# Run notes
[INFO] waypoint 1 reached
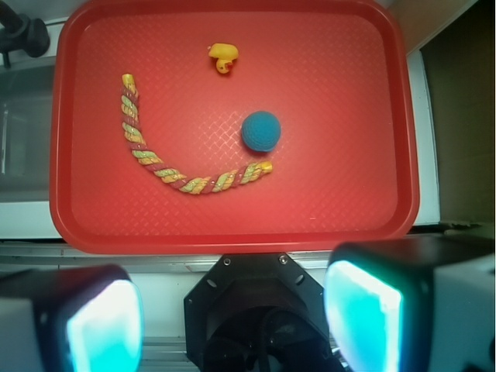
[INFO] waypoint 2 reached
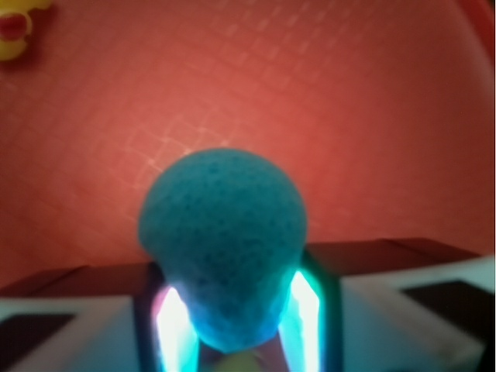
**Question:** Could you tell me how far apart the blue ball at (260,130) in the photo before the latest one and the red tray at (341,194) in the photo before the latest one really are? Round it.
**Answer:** roughly 12 cm

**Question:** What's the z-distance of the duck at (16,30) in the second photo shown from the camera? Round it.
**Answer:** The depth is 6 cm.

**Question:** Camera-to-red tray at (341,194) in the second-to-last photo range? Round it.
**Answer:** Approximately 28 cm.

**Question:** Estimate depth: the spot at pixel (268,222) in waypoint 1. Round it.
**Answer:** Looks like 28 cm.

